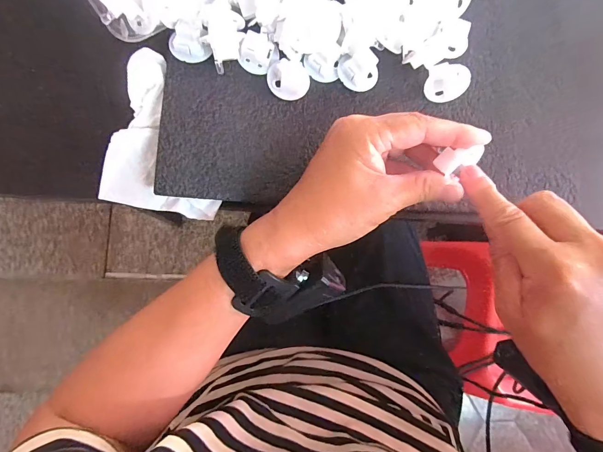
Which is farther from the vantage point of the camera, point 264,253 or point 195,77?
point 195,77

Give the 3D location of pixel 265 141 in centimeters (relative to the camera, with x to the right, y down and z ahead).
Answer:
(-2.7, -6.4, 26.1)

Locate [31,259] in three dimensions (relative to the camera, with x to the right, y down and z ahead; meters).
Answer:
(-0.739, 0.093, 0.941)

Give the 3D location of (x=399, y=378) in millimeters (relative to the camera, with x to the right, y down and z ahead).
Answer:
(104, 162, 364)

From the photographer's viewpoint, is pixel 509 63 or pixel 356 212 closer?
pixel 356 212

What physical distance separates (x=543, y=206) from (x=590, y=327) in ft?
0.225

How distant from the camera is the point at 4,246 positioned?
0.947m

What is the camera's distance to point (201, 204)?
25.8 centimetres

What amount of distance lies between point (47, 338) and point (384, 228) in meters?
0.968

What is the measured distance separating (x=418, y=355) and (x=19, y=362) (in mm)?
1020

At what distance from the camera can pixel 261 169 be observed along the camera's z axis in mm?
258

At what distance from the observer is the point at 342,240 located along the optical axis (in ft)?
0.720

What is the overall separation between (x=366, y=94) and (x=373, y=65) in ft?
0.072

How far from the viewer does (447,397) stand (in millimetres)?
405

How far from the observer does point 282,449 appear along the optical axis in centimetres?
24.8

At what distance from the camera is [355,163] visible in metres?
0.206

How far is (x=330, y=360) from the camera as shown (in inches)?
14.46

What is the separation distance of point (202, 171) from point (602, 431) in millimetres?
284

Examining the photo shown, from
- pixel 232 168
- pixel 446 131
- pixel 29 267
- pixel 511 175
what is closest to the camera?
pixel 446 131

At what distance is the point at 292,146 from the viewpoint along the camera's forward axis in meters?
0.266

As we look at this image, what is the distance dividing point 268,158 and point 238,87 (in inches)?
2.35

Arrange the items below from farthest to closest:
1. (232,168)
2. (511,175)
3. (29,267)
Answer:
(29,267), (511,175), (232,168)

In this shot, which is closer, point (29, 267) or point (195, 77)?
point (195, 77)
